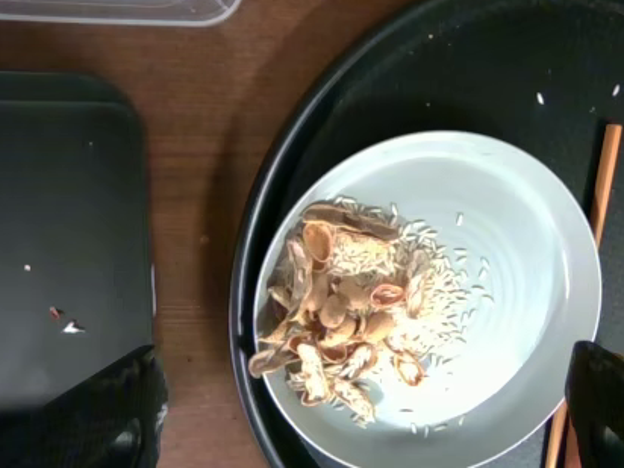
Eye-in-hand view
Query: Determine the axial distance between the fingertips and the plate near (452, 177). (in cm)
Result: Looks like 16.9 centimetres.
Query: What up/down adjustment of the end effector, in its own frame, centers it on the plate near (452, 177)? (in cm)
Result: For the arm to point straight at the plate near (452, 177), its up/down shift in the gripper's own frame is 3.4 centimetres down.
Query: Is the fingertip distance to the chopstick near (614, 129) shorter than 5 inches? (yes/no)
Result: No.
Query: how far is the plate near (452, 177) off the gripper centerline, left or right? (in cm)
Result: 4.3 centimetres to the right to line up with the plate near (452, 177).
